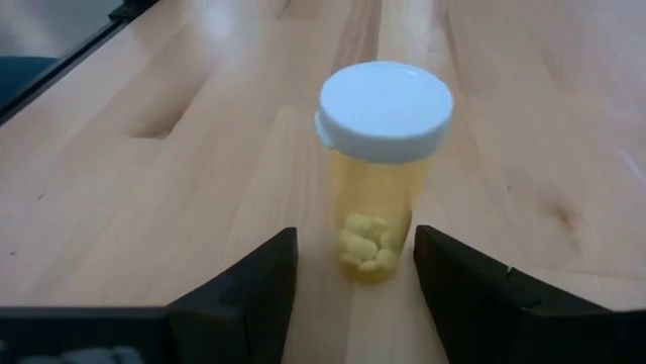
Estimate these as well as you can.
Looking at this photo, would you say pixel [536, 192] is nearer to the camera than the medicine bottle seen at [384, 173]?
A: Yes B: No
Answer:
B
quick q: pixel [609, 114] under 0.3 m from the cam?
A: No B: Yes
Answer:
B
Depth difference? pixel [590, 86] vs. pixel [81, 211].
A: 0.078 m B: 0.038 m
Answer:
B
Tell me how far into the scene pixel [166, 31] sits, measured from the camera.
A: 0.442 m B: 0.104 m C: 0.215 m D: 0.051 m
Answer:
C
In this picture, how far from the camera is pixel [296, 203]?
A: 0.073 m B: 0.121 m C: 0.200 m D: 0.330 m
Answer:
B
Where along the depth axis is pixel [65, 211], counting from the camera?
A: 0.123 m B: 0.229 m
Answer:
A
